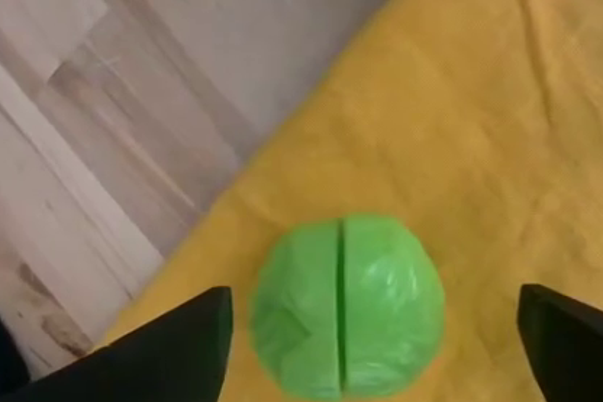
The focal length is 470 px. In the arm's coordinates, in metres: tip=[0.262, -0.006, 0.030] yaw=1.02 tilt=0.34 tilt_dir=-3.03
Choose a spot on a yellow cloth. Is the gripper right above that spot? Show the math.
Yellow cloth: pixel (560, 151)
Going straight down, the gripper lands at: (383, 304)
Gap right in the image ≈ 0.044 m
Gap up in the image ≈ 0.037 m
Image right, in the arm's axes = (cos(yaw), sin(yaw)) = (cos(1.02), sin(1.02)) = (0.523, 0.852)
Image up, in the arm's axes = (-sin(yaw), cos(yaw)) = (-0.852, 0.523)
Move = gap right × image right + gap up × image up = 0.044 × (0.523, 0.852) + 0.037 × (-0.852, 0.523) = (-0.009, 0.057) m
New position = tip + move = (0.262, -0.006) + (-0.009, 0.057) = (0.253, 0.051) m
Distance to move = √((-0.009)² + 0.057²) = 0.058 m
Lined up (within 0.02 m)? 0.058 ≥ 0.02, so no
